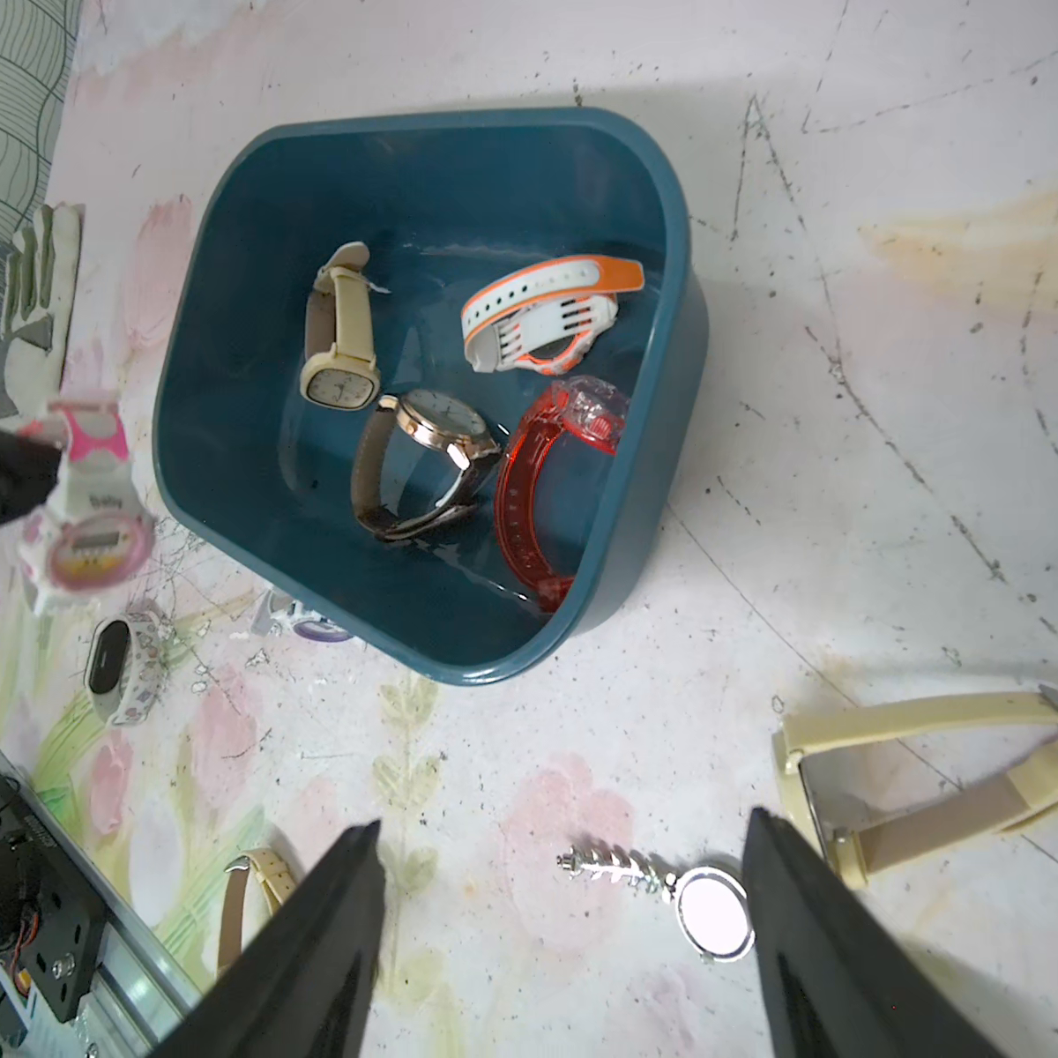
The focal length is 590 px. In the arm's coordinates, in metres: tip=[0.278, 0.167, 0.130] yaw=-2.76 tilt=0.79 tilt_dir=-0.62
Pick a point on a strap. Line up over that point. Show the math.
Strap: pixel (258, 865)
Where the gripper would land: (731, 744)
Gap right in the picture ≈ -0.227 m
Gap up in the picture ≈ -0.069 m
Picture right, in the arm's axes = (cos(yaw), sin(yaw)) = (cos(-2.76), sin(-2.76)) = (-0.928, -0.372)
Picture up, in the arm's axes = (-sin(yaw), cos(yaw)) = (0.372, -0.928)
Move = gap right · picture right + gap up · picture up = -0.227 · (-0.928, -0.372) + (-0.069) · (0.372, -0.928) = (0.185, 0.148) m
New position = tip + move = (0.278, 0.167) + (0.185, 0.148) = (0.463, 0.315) m
Length of the move = √(0.185² + 0.148²) = 0.237 m
Lined up already (within 0.02 m)? 0.237 ≥ 0.02, so no
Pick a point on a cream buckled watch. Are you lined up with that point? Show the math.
Cream buckled watch: pixel (1057, 777)
Where the gripper would land: (731, 744)
Gap right in the picture ≈ 0.082 m
Gap up in the picture ≈ 0.001 m
Picture right, in the arm's axes = (cos(yaw), sin(yaw)) = (cos(-2.76), sin(-2.76)) = (-0.928, -0.372)
Picture up, in the arm's axes = (-sin(yaw), cos(yaw)) = (0.372, -0.928)
Move = gap right · picture right + gap up · picture up = 0.082 · (-0.928, -0.372) + 0.001 · (0.372, -0.928) = (-0.076, -0.031) m
New position = tip + move = (0.278, 0.167) + (-0.076, -0.031) = (0.202, 0.136) m
Length of the move = √((-0.076)² + (-0.031)²) = 0.082 m
Lined up (within 0.02 m)? 0.082 ≥ 0.02, so no
